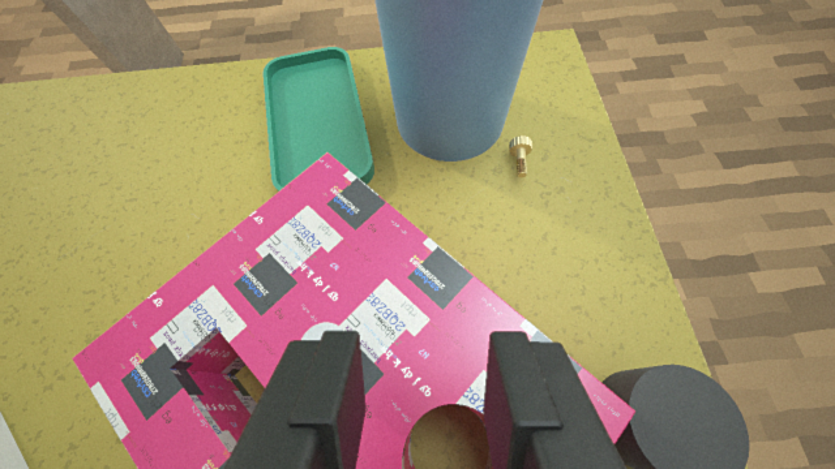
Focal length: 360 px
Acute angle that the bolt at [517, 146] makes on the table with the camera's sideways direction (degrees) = 86
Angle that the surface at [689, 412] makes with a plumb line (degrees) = 90
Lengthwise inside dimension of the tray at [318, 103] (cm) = 12
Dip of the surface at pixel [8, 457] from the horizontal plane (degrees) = 90
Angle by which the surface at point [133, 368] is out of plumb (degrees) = 90
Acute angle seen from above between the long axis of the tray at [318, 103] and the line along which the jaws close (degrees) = 76
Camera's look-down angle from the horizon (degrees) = 66
